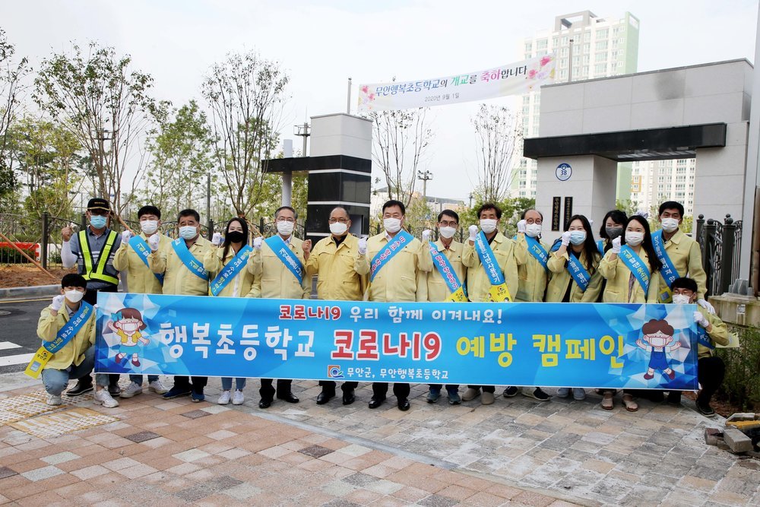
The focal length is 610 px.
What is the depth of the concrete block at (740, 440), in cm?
431.6
